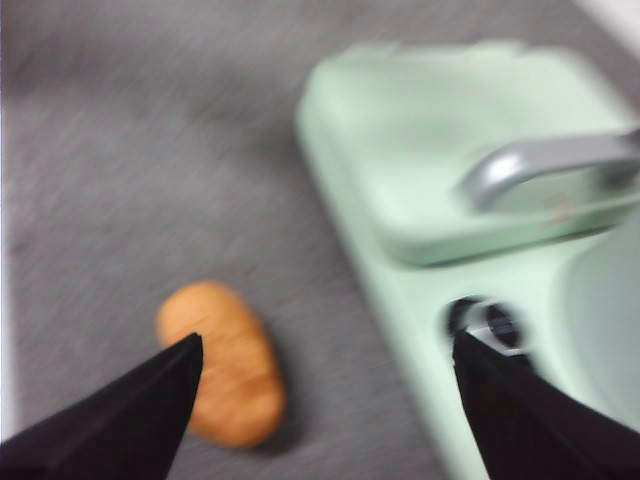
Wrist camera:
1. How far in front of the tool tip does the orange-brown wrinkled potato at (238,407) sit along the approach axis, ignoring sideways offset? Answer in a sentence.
In the gripper's forward direction, the gap from the tips to the orange-brown wrinkled potato at (238,407) measures 0.080 metres.
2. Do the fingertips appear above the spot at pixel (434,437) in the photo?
Yes.
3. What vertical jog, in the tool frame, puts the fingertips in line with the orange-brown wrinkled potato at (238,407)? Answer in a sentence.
The up/down offset of the orange-brown wrinkled potato at (238,407) from the tool axis, in the gripper's own frame, is 0.092 metres down.
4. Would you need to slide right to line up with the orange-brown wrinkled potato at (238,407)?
no
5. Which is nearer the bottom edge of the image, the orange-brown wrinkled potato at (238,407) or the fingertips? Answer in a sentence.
The orange-brown wrinkled potato at (238,407) is nearer the bottom of the image than the fingertips.
